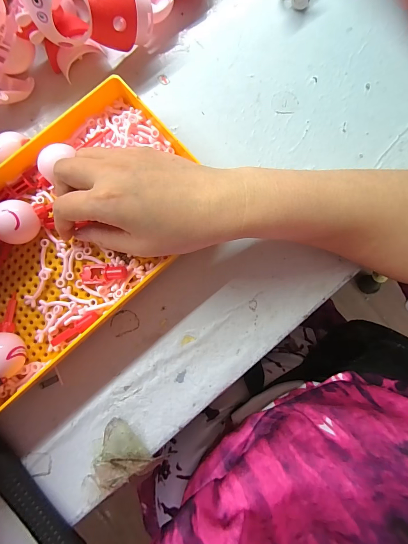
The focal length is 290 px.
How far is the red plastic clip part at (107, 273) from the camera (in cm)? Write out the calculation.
Edge pixels: (80, 275), (128, 274)
True span ≈ 3.9 cm
Span in the image = sqrt((128 - 80)^2 + (275 - 274)^2) = 48 px
Distance from the camera = focal length * true span / span in the image = 290 * 3.9 / 48 = 23.6 cm
